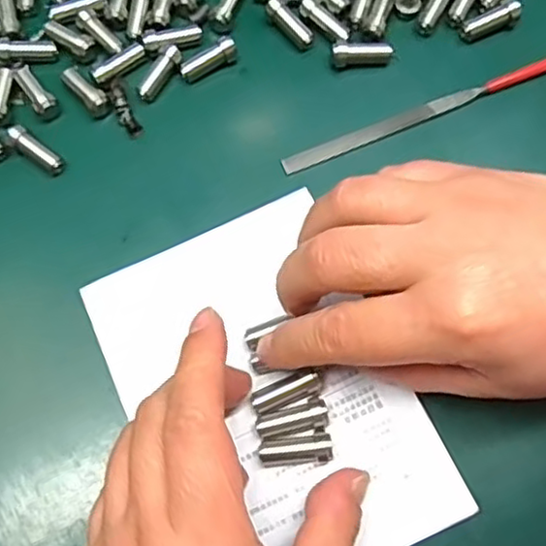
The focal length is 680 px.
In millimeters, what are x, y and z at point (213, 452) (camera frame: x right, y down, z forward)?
(-17, 52, 195)

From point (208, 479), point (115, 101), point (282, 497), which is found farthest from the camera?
point (115, 101)

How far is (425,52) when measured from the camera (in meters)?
0.316

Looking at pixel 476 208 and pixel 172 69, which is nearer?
pixel 476 208

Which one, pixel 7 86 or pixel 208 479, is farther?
pixel 7 86

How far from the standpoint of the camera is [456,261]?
20.0 cm

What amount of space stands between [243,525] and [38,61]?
22.8 centimetres

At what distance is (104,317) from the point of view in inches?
10.77

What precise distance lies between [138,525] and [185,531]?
18 millimetres

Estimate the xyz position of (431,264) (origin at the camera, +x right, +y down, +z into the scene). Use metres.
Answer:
(0.047, -0.003, 0.202)

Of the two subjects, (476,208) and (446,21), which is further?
(446,21)

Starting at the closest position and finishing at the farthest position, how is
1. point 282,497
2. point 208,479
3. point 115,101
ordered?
point 208,479, point 282,497, point 115,101

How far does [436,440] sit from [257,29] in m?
0.201

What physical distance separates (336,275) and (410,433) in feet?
0.260

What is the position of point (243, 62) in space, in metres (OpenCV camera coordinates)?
(-0.014, -0.099, 0.315)

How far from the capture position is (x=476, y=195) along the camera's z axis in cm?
21.0

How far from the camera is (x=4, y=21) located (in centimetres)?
31.0

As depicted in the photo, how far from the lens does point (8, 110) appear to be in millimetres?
302

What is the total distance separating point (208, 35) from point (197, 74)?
2.4 cm

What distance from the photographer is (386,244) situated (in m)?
0.208

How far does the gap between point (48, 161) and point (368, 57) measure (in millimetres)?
149

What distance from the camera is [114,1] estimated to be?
31.4cm

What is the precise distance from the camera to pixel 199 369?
20.8cm
